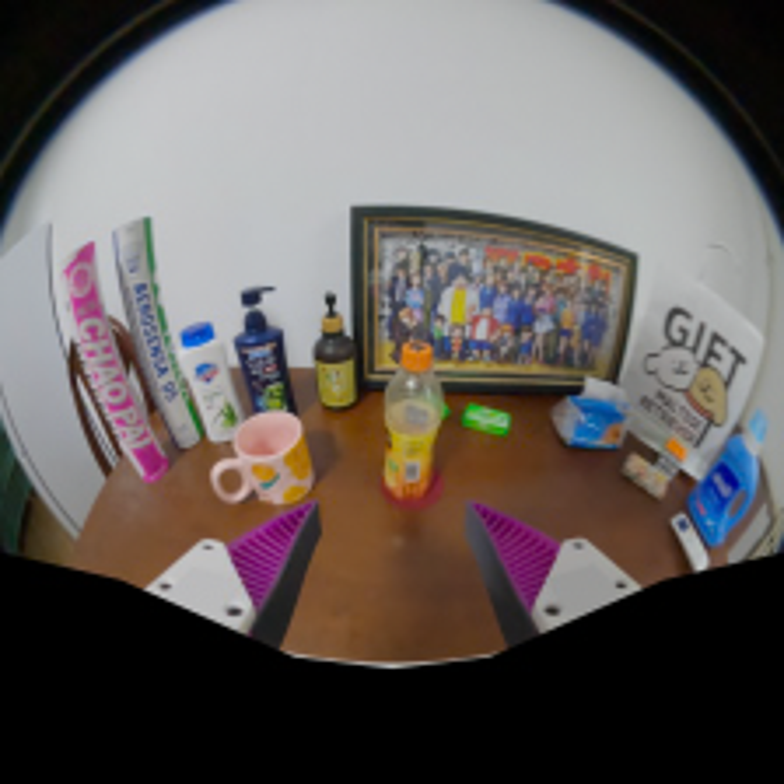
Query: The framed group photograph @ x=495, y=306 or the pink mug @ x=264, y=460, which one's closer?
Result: the pink mug
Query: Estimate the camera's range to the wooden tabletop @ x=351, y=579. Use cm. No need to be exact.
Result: 30 cm
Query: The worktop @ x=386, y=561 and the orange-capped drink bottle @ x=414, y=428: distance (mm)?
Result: 164 mm
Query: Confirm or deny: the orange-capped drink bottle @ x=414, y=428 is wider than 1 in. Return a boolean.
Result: true
